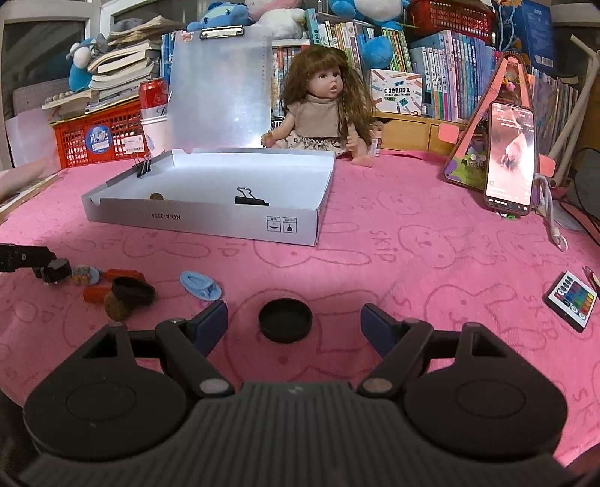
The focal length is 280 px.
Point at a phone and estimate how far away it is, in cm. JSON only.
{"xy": [510, 157], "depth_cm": 30.6}
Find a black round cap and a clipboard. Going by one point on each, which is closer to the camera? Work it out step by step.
Black round cap: pixel (285, 319), depth ~ 17.1 cm
Clipboard: pixel (221, 93), depth ~ 51.9 cm
Depths: 17.1 < 51.9
Closer: black round cap
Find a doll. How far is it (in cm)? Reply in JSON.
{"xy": [323, 108], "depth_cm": 48.1}
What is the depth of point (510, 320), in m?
0.16
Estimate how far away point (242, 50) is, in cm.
49.8
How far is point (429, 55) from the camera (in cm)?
47.0
